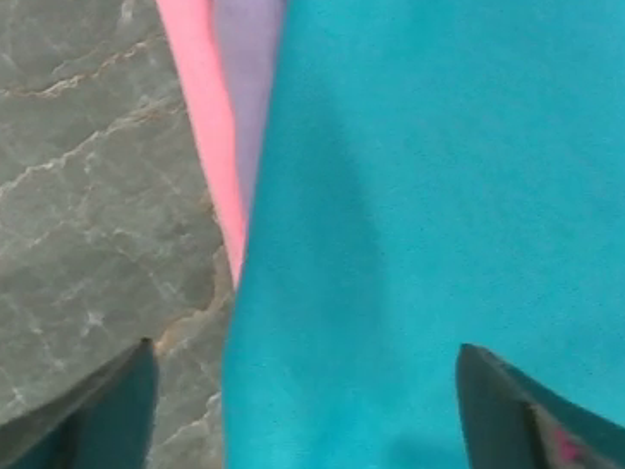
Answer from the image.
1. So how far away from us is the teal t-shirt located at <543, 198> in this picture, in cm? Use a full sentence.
The z-distance from the camera to the teal t-shirt located at <543, 198> is 21.1cm.
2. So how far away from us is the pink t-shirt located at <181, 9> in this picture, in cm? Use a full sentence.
The z-distance from the camera to the pink t-shirt located at <181, 9> is 25.7cm.
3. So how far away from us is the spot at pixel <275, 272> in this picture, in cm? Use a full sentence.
The z-distance from the camera to the spot at pixel <275, 272> is 21.0cm.
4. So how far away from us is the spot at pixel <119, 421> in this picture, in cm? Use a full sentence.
The z-distance from the camera to the spot at pixel <119, 421> is 12.0cm.
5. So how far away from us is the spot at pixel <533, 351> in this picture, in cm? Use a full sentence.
The z-distance from the camera to the spot at pixel <533, 351> is 20.6cm.
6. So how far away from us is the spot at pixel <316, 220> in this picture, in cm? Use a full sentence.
The z-distance from the camera to the spot at pixel <316, 220> is 21.2cm.
